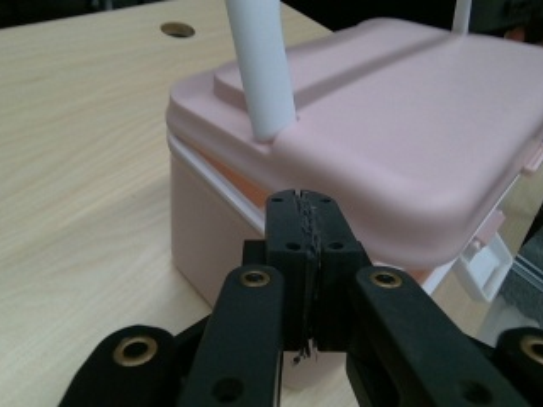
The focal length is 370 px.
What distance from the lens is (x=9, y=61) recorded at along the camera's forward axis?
40.5cm

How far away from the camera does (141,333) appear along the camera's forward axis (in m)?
0.061

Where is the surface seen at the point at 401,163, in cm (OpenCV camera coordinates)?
(4.8, -1.5, 13.8)

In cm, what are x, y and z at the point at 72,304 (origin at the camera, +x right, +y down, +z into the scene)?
(-13.7, 7.0, 25.0)

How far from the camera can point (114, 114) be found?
1.262 feet

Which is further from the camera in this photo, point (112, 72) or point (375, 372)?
point (112, 72)

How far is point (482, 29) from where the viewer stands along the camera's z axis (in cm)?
24.4

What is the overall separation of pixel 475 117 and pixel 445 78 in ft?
0.127

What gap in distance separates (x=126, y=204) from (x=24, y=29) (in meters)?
0.317

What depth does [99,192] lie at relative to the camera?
12.43 inches

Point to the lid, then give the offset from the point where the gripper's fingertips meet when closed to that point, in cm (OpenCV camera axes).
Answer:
(416, 119), offset (5.5, -4.4, 4.8)

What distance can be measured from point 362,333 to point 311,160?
82 millimetres

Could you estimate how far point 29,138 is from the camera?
33.9 centimetres

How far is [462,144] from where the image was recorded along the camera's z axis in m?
0.149

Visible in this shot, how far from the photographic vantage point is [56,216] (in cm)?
29.2

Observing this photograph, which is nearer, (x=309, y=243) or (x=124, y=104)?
(x=309, y=243)

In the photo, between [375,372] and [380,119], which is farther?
[380,119]

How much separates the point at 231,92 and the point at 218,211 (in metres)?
0.059
